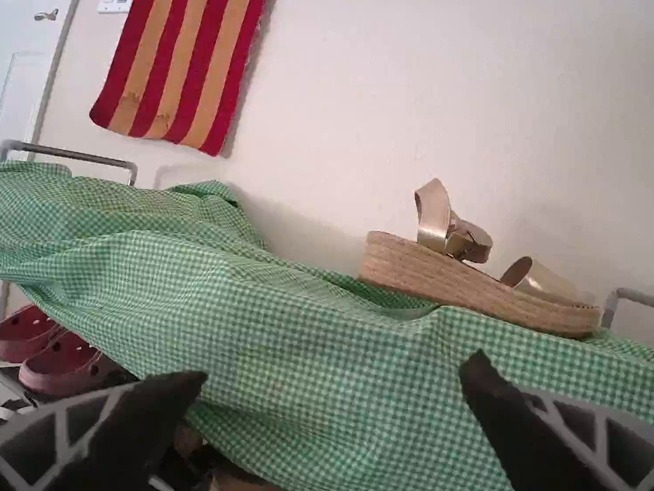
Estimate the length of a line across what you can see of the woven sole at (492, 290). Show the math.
Real size ≈ 24.8 cm
Opposite edges: (364, 254), (599, 321)
Size in pixels = sqrt((599 - 364)^2 + (321 - 254)^2) = 244 px
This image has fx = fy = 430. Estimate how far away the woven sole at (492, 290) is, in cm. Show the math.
Distance from the camera = focal length * real size / size in pixels = 430 * 24.8 / 244 = 43.7 cm
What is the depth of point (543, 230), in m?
0.61
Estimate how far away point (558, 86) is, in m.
0.60
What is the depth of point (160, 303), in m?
0.41
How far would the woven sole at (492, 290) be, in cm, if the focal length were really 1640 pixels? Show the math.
Distance from the camera = focal length * real size / size in pixels = 1640 * 24.8 / 244 = 166.7 cm
